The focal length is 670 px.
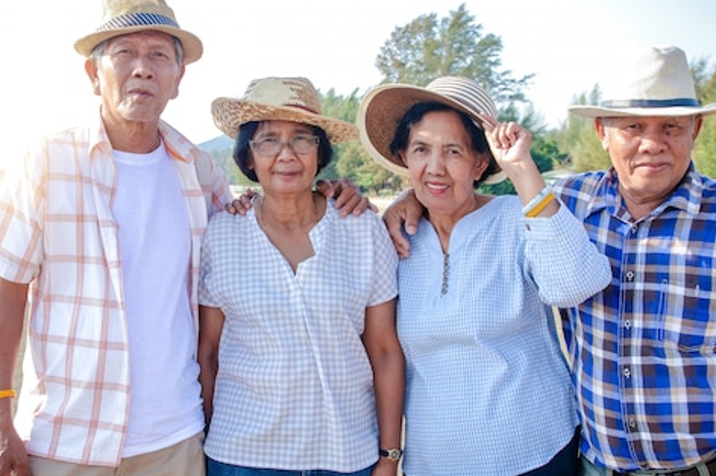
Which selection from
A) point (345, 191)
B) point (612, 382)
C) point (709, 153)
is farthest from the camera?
point (709, 153)

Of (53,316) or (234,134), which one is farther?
(234,134)

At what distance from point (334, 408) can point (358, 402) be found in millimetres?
130

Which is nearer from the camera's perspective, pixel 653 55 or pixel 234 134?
pixel 653 55

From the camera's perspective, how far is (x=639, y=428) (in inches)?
89.3

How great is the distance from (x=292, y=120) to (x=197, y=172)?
0.49 metres

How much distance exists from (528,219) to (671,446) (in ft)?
2.98

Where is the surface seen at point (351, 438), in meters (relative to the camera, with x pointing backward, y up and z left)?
(-2.43, -0.74, 0.02)

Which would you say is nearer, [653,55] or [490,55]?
[653,55]

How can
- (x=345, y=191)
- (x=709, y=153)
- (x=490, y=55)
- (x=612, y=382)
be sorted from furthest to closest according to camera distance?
(x=490, y=55) > (x=709, y=153) > (x=345, y=191) > (x=612, y=382)

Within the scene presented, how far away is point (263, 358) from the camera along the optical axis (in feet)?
8.00

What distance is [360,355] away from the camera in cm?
254

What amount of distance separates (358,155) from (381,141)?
68.8m

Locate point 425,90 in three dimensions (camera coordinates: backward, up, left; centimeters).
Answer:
(-266, 58, -27)

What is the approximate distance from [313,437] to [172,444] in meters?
0.51

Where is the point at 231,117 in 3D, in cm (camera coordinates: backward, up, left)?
(-278, 49, 52)

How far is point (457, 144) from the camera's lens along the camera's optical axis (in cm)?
263

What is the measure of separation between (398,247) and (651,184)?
3.15 ft

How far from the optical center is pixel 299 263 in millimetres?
2547

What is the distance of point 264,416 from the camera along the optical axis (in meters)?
2.39

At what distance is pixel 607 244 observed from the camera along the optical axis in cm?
241

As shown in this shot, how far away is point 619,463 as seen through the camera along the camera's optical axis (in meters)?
2.31

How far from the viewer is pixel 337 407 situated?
7.95 ft
